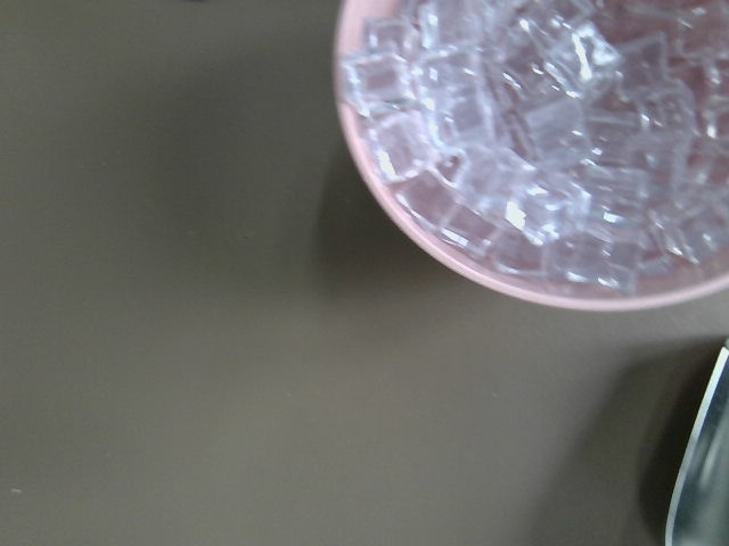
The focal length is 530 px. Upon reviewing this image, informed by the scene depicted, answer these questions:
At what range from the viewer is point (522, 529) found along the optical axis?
280 millimetres

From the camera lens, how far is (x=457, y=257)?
0.204 m

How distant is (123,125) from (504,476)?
11.95 inches

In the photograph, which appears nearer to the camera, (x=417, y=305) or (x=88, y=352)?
(x=417, y=305)

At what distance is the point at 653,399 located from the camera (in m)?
0.275

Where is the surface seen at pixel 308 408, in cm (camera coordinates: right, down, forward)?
(-3.3, 7.8, 29.9)

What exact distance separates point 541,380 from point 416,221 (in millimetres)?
129

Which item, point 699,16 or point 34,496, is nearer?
point 699,16

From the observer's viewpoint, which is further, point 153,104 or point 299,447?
point 153,104

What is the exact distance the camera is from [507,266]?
0.733 feet

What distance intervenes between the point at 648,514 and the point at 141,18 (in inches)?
16.06

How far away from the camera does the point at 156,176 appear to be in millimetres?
320

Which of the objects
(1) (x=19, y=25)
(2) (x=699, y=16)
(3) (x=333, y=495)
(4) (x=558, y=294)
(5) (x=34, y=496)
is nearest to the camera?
(4) (x=558, y=294)

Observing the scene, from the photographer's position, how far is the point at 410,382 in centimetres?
29.2

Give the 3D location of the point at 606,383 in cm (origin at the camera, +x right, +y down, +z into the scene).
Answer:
(12.7, 6.0, 27.9)

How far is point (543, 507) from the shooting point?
279mm

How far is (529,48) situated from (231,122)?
0.564 feet

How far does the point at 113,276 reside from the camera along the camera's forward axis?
320mm

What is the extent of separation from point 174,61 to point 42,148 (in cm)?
10.1

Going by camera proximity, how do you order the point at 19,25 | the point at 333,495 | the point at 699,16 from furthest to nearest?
1. the point at 19,25
2. the point at 333,495
3. the point at 699,16

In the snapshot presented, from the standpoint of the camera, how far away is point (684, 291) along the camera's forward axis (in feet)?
0.672

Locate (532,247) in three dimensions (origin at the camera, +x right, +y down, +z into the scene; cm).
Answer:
(7.3, -1.0, 22.9)

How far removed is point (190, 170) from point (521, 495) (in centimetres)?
26.4
